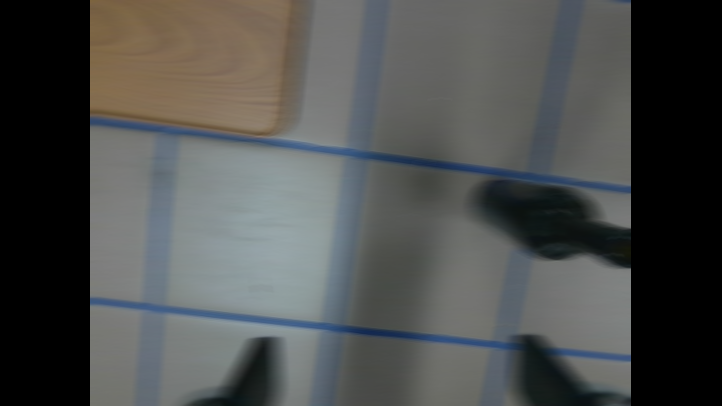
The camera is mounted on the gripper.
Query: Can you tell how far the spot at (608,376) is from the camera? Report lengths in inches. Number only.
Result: 22.2
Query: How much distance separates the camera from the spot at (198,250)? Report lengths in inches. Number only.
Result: 20.3
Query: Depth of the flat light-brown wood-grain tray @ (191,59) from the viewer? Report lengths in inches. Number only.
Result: 18.9
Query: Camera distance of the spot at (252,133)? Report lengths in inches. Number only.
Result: 19.5
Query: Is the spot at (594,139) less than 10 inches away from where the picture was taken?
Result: No
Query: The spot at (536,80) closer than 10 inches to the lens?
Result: No
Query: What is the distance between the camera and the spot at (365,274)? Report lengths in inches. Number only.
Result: 20.8
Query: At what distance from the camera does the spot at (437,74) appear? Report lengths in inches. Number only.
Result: 19.6
